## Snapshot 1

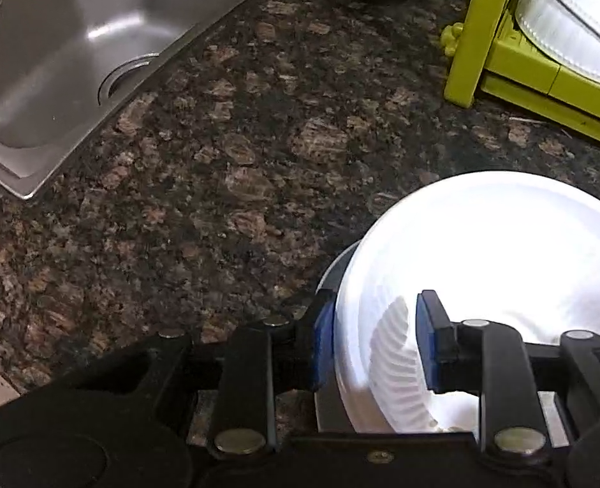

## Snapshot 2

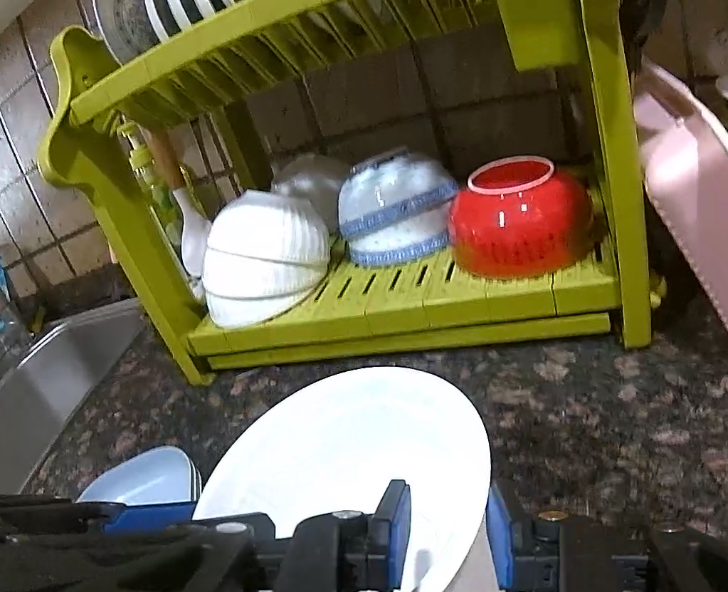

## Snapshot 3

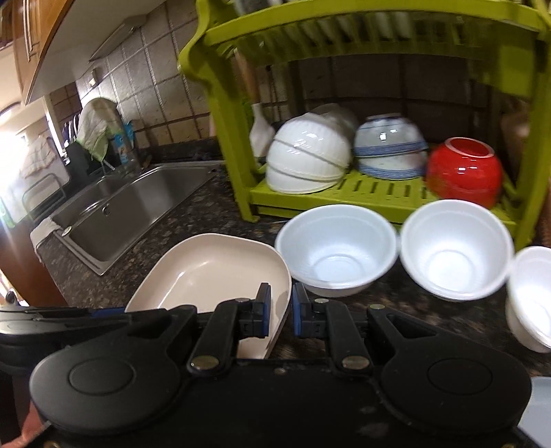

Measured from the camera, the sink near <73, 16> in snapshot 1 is 0.626 m away.
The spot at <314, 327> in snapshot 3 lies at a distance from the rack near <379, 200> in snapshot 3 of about 0.259 m.
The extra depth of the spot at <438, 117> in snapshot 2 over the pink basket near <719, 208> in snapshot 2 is 0.353 m.
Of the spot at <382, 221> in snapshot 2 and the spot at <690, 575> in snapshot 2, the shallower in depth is the spot at <690, 575> in snapshot 2.
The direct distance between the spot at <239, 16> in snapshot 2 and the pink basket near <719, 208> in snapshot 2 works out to 0.323 m.
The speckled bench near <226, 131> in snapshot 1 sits 0.300 m from the camera.
